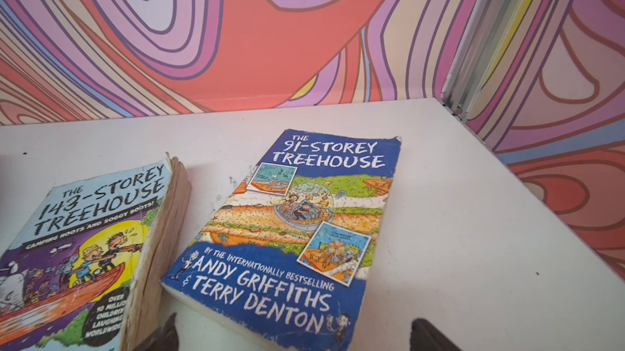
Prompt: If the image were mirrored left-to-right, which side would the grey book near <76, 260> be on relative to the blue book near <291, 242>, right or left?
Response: right

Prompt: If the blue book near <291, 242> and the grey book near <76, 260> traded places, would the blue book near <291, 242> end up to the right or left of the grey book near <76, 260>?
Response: left

